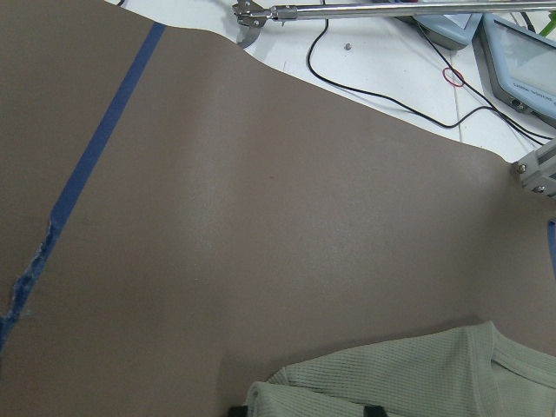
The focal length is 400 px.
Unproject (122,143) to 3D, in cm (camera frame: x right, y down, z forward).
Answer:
(-10.6, -4.5, 27.3)

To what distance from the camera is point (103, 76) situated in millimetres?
294

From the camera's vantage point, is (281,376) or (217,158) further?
(217,158)

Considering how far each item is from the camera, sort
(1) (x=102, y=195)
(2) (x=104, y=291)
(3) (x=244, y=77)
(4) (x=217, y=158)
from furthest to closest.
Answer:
(3) (x=244, y=77)
(4) (x=217, y=158)
(1) (x=102, y=195)
(2) (x=104, y=291)

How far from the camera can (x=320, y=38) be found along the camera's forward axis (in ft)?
1.915

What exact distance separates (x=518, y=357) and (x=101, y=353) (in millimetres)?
288

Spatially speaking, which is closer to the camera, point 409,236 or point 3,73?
point 3,73

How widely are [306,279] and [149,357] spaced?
108 millimetres

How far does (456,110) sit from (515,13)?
17.19 inches

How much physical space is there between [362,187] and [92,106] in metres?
0.210

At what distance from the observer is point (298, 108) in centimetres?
34.8

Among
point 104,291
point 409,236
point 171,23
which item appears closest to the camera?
point 104,291

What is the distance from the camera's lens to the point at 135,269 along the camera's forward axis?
0.775 ft

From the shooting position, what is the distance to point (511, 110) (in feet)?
2.175

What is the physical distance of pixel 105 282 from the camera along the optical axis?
22.7 centimetres

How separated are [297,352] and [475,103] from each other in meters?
0.559

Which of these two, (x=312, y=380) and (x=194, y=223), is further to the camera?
(x=194, y=223)

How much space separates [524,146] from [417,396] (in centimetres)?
52.0

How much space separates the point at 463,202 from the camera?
1.186ft

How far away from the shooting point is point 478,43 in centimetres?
73.8

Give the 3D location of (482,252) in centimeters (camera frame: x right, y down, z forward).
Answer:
(17.2, 3.5, 34.0)

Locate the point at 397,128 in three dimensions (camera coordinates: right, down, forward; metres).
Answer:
(0.112, -0.078, 0.380)

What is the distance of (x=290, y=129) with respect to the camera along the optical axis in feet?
1.093
